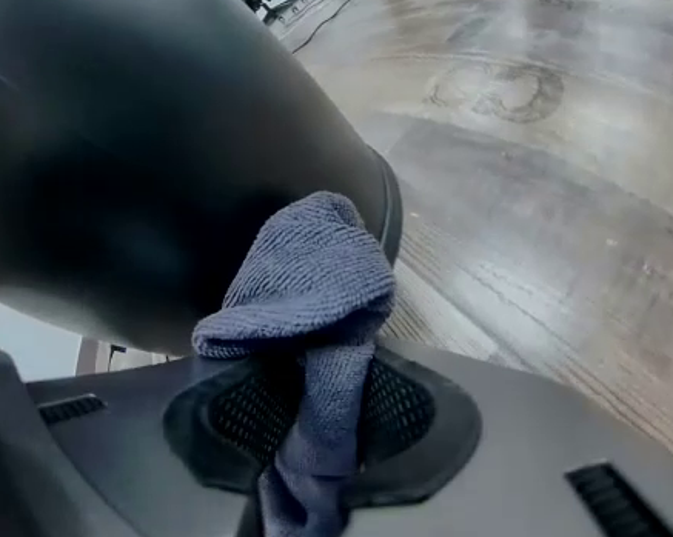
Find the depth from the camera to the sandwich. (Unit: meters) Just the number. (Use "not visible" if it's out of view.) not visible
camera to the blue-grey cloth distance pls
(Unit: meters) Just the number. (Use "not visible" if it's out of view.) 0.073
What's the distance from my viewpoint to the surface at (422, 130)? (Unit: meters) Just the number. 0.159
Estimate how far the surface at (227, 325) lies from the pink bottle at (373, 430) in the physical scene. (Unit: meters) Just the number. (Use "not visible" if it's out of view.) not visible
